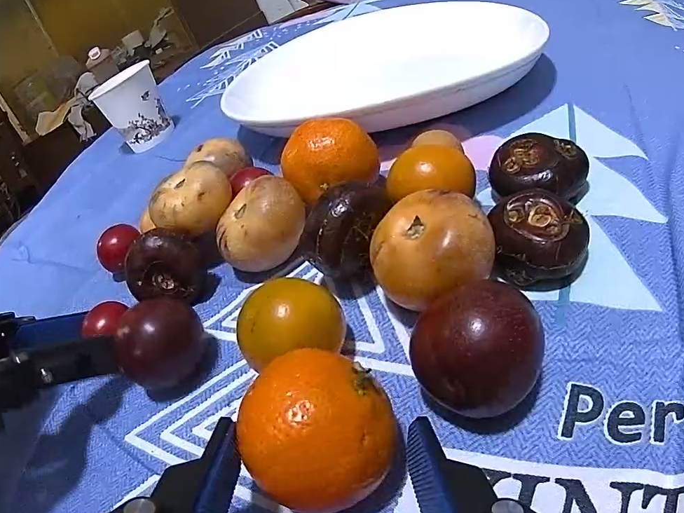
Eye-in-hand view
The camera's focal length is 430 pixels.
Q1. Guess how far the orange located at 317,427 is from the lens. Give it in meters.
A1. roughly 0.099 m

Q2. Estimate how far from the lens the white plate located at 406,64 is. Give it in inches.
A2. roughly 12.0 in

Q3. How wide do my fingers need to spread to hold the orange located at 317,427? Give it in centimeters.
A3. roughly 4.2 cm

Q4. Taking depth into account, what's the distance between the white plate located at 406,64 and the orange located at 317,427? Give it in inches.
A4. roughly 12.5 in

